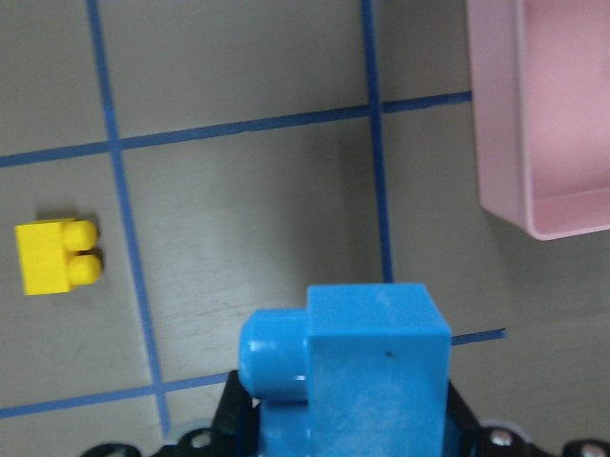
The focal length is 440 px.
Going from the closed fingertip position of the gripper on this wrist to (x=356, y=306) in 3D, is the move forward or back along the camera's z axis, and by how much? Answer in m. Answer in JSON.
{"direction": "back", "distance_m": 0.031}

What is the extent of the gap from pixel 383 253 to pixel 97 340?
0.299 m

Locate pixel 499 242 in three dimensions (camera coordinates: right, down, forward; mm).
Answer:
(192, 12, 441)

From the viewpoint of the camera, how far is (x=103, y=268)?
0.431 m

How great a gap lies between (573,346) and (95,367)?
49.5 cm

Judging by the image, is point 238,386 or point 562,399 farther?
point 562,399

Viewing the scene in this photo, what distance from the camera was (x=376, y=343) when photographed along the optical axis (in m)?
0.115

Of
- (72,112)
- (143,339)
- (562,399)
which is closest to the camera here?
(72,112)

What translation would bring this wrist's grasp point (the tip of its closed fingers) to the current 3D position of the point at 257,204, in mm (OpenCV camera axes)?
(-60, -83, 265)

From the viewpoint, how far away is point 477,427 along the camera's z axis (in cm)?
11.5

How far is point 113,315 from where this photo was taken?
44.0cm

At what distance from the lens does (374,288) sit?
5.52 inches

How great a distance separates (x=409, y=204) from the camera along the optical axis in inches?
16.95

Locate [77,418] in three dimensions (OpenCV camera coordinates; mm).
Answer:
(-238, 195, 456)

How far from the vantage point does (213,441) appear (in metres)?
0.108

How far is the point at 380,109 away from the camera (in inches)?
16.27

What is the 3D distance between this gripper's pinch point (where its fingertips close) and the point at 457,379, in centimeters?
35.2

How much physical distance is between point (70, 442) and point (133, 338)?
0.135 meters

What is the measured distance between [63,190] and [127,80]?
0.121 metres

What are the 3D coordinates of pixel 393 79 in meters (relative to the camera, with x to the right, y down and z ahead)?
(0.079, -0.140, 0.409)

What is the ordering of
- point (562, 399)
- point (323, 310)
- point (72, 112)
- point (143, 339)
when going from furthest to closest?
1. point (562, 399)
2. point (143, 339)
3. point (72, 112)
4. point (323, 310)

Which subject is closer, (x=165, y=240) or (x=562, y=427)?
(x=165, y=240)

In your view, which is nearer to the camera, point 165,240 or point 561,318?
point 165,240

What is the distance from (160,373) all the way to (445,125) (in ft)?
1.230

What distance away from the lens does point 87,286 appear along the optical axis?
0.434 m

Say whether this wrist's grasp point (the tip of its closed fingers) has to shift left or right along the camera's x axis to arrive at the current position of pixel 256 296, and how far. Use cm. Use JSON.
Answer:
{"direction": "left", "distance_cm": 6.3}

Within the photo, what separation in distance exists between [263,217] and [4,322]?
0.279 meters
